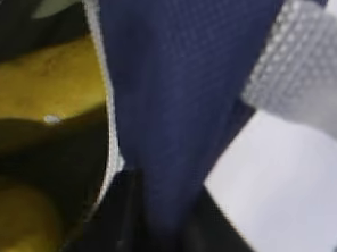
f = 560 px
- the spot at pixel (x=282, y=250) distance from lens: 0.305 m.
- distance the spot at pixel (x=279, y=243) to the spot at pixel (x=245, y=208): 0.026 m.
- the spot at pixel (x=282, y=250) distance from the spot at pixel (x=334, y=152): 0.059 m.
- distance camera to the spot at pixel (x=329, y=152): 0.304 m.
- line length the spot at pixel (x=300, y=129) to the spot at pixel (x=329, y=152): 0.020 m.
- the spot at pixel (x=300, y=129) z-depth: 0.304 m.
